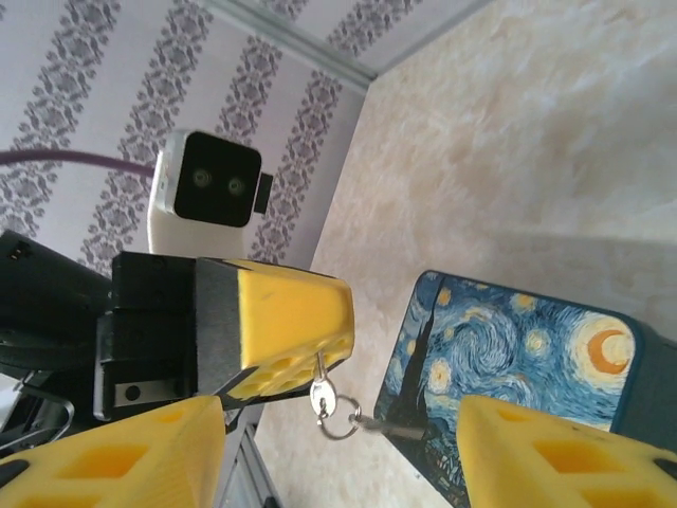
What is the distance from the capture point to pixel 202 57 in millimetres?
734

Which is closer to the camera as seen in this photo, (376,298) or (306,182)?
(376,298)

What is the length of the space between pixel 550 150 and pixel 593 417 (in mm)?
242

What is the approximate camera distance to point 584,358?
0.632 feet

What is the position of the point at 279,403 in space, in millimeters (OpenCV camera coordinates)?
(-99, 245, 701)

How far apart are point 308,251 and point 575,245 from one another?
585 millimetres

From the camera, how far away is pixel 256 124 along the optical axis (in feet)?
2.563

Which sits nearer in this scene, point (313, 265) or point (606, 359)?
point (606, 359)

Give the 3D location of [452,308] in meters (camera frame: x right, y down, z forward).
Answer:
(0.078, 0.034, 0.285)

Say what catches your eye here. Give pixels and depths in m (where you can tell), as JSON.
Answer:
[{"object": "key", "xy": [319, 395], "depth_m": 0.143}, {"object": "ring", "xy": [340, 420]}]

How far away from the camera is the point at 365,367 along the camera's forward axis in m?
0.502

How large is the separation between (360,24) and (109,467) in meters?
0.770

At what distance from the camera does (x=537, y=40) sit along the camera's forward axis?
16.03 inches

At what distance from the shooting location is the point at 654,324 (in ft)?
0.785

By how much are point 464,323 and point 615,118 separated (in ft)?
0.635

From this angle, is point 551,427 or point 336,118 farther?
point 336,118

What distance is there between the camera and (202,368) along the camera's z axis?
0.520 feet

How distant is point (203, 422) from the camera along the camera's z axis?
8.2cm
